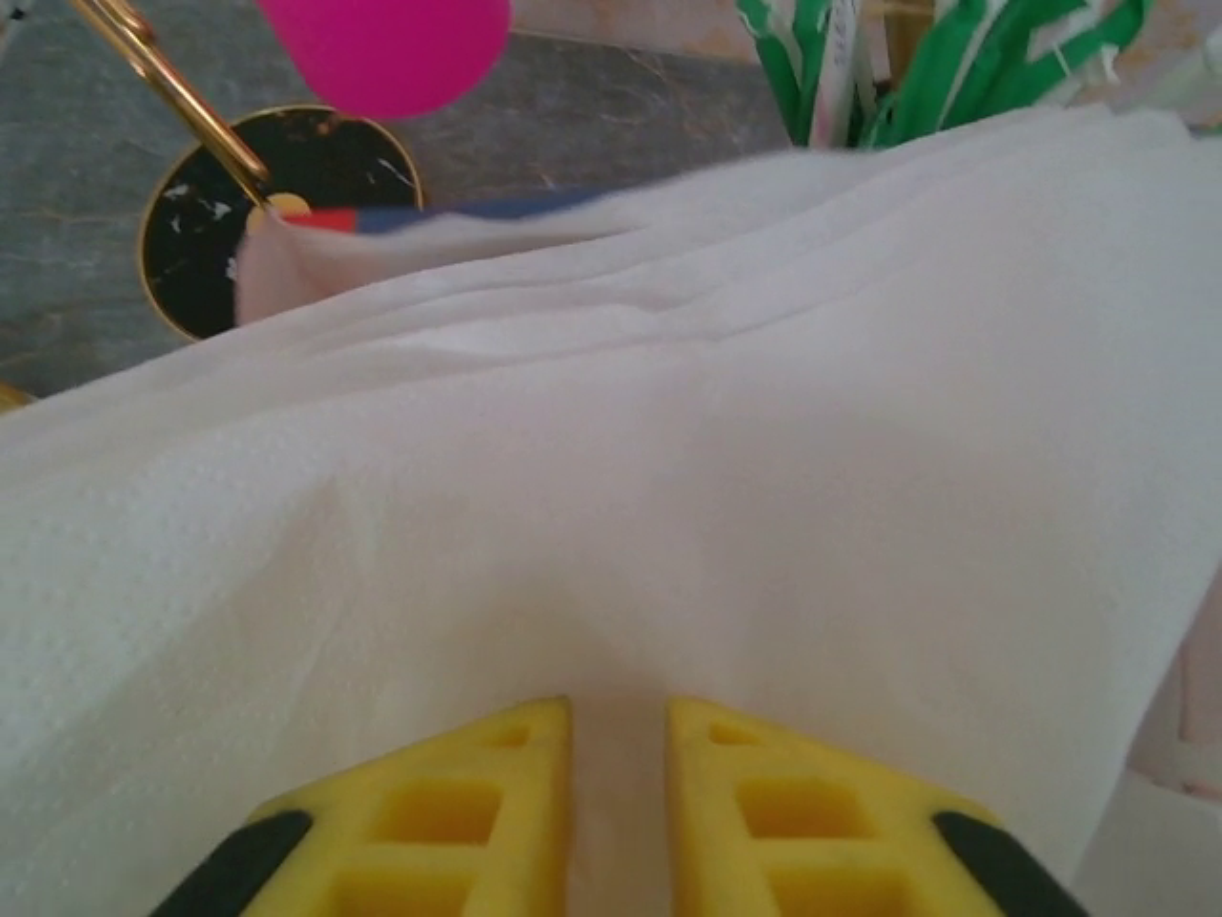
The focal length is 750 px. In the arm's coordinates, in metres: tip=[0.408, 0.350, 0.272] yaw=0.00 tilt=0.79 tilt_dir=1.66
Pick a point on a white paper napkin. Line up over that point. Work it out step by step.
White paper napkin: pixel (726, 497)
Going straight down, the gripper lands at: (627, 731)
Gap right in the picture ≈ 0.015 m
Gap up in the picture ≈ 0.033 m
Picture right, in the arm's axes = (cos(yaw), sin(yaw)) = (cos(0.00), sin(0.00)) = (1.000, 0.000)
Picture up, in the arm's axes = (-sin(yaw), cos(yaw)) = (0.000, 1.000)
Move = gap right × picture right + gap up × picture up = 0.015 × (1.000, 0.000) + 0.033 × (0.000, 1.000) = (0.015, 0.033) m
Target = tip + move = (0.408, 0.350) + (0.015, 0.033) = (0.423, 0.383) m
Distance to move = √(0.015² + 0.033²) = 0.036 m
Lined up before the move (within 0.02 m)? 0.036 ≥ 0.02, so no
